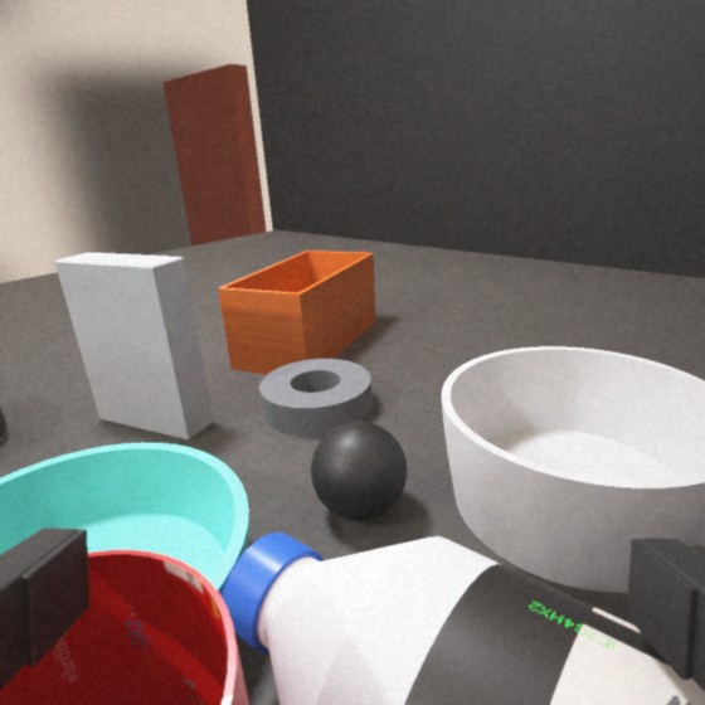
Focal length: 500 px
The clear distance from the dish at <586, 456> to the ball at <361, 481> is 19 mm.
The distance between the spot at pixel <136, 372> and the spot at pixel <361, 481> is 162 mm.
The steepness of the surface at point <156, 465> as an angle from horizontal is 80 deg.
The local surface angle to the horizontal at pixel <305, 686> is 60 deg.
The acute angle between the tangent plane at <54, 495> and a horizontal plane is 77 deg.
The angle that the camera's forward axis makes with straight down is 67 deg.
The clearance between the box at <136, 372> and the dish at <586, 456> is 147 mm.
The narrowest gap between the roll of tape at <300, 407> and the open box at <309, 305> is 6 mm.
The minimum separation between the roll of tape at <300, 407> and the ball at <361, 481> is 46 mm.
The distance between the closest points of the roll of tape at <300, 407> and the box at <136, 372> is 31 mm.
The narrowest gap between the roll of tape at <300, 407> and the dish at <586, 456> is 67 mm.
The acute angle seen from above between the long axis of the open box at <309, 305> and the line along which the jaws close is 67 deg.
